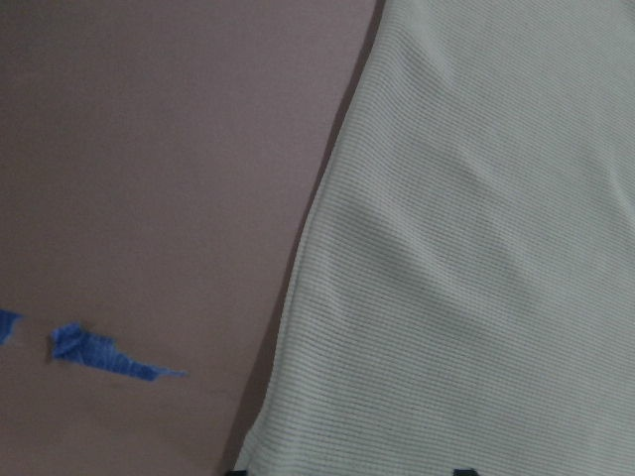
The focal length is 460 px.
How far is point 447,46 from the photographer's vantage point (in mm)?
209

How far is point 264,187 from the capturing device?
0.174 metres

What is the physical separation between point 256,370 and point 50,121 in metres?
0.109

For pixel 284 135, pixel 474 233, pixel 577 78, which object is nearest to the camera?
pixel 284 135

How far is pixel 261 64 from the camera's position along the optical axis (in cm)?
17.7

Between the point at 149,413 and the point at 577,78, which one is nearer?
the point at 149,413

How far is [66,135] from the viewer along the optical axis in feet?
0.497

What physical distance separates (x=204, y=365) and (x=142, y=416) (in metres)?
0.025

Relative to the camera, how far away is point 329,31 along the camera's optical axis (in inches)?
7.44

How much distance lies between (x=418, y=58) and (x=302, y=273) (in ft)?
0.356

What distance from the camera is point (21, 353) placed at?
0.142 metres

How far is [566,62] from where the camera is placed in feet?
0.773

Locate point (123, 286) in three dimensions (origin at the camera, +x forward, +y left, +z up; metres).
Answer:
(0.154, 0.065, -0.015)

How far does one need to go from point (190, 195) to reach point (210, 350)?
0.055m

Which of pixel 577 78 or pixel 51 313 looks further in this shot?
pixel 577 78

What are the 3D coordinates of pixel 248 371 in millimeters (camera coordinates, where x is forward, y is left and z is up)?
(166, 25, -47)

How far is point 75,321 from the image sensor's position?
5.83 inches

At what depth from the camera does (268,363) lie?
0.169 m

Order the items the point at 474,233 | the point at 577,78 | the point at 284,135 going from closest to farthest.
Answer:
the point at 284,135 → the point at 474,233 → the point at 577,78

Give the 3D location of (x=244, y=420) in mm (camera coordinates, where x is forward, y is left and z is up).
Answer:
(164, 26, -64)

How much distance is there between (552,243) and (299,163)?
131 mm

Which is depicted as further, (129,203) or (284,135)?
(284,135)

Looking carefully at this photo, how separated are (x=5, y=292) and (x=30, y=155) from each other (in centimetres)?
4.4
